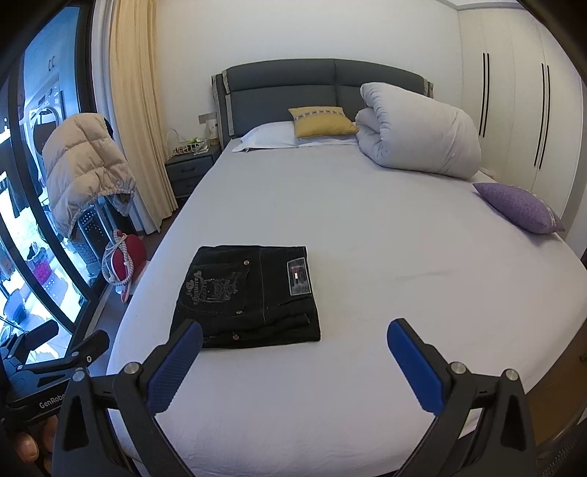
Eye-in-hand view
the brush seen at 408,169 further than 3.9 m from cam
not in frame

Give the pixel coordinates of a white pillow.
272,138

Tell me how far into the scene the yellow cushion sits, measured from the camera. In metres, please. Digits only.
1.48

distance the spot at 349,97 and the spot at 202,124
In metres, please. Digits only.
1.51

